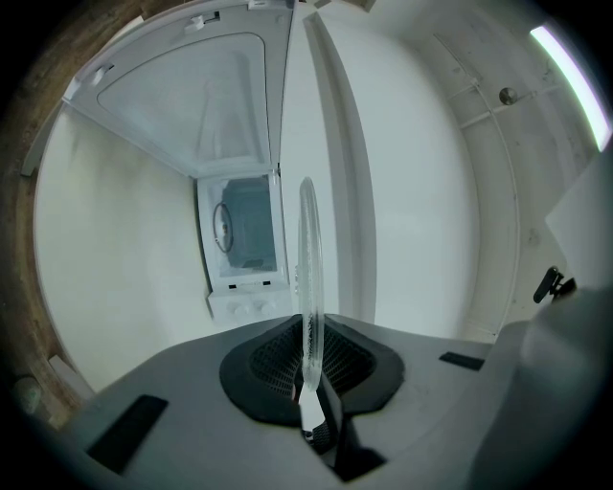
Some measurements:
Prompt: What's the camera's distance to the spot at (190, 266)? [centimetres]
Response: 32.1 centimetres

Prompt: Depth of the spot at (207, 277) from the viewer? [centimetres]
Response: 40.2 centimetres

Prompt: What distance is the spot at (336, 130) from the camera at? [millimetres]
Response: 793 millimetres

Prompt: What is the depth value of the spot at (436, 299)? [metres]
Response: 0.881 metres

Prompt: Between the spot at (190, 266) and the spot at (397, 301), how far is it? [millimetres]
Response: 1023 millimetres

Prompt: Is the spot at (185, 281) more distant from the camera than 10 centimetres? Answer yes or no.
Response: yes

